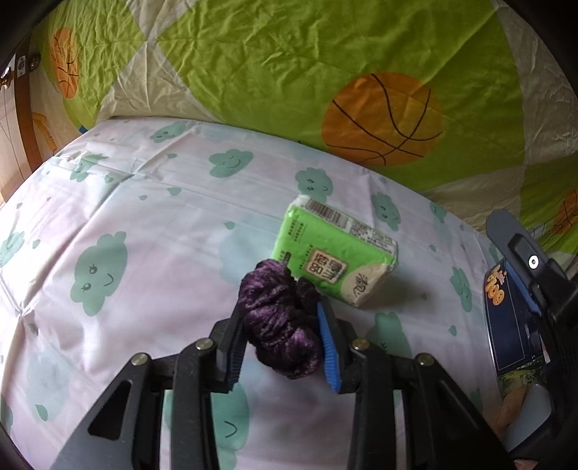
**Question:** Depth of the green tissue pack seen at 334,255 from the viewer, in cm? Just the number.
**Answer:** 12.2

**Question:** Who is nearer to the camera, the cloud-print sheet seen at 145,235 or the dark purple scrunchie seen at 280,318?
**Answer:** dark purple scrunchie

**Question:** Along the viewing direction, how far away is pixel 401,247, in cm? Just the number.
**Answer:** 20.6

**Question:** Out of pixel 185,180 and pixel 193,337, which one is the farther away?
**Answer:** pixel 185,180

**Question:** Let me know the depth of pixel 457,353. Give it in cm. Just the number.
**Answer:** 13.8

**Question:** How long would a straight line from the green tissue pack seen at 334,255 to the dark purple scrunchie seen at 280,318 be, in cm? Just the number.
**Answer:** 5.0

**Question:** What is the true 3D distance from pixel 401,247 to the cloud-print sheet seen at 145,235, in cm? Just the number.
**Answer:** 23.5

